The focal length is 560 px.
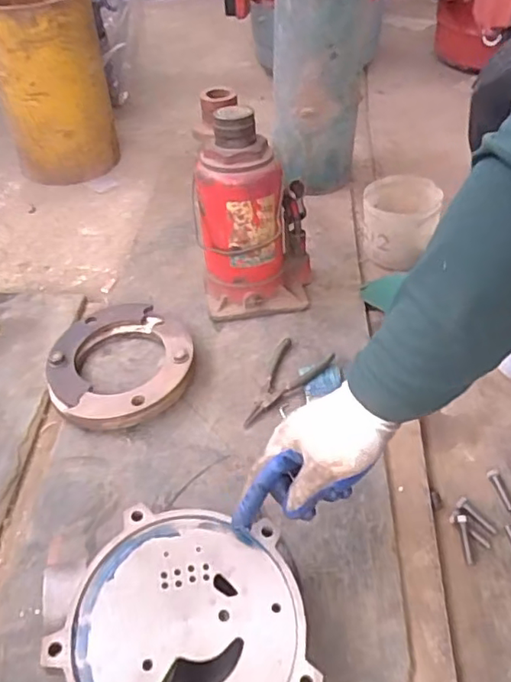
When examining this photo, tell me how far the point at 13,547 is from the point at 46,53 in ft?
2.669

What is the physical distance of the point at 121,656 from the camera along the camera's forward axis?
0.463 metres

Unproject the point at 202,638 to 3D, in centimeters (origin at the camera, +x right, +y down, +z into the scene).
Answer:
(-4.4, 24.3, 47.8)

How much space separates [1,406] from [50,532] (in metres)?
0.200

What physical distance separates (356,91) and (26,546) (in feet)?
2.762

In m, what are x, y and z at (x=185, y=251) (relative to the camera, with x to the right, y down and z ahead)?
(-0.122, -0.156, 0.963)

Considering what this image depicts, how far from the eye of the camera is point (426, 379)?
0.450 metres

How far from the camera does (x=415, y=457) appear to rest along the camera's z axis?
0.661 meters

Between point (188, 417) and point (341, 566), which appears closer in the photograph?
point (341, 566)

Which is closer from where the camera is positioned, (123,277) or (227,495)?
(227,495)

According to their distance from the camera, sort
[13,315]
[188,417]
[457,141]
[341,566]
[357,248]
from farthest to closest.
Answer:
1. [457,141]
2. [357,248]
3. [13,315]
4. [188,417]
5. [341,566]

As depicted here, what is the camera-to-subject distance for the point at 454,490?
0.642 m

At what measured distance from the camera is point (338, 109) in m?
0.957

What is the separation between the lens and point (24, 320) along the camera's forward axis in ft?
2.741

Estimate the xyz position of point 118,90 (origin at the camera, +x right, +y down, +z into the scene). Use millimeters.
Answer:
(-345, -629, 1363)

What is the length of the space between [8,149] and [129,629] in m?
1.120

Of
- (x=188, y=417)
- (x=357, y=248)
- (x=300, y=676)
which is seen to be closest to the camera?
(x=300, y=676)

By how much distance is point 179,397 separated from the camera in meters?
0.723

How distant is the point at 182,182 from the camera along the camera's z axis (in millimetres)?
1117

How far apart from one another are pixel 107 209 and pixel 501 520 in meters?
0.832

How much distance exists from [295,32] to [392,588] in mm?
790

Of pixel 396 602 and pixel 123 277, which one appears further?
pixel 123 277

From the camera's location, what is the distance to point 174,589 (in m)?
0.503
